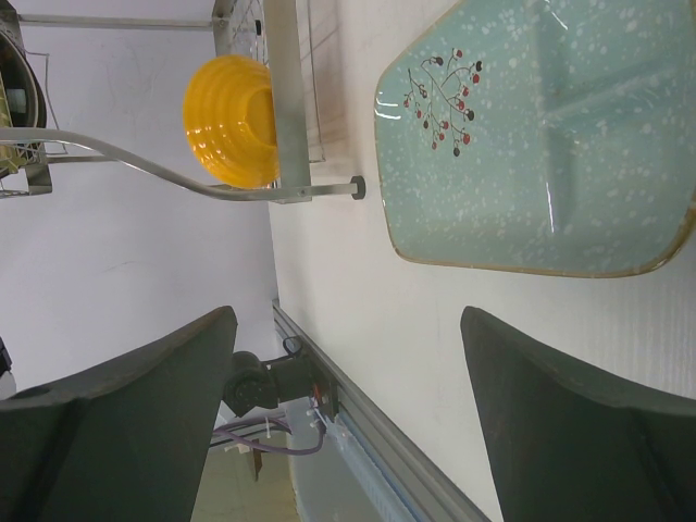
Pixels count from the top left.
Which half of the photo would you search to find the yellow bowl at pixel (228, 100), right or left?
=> Left
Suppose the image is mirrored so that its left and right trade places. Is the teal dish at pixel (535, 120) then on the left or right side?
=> Left
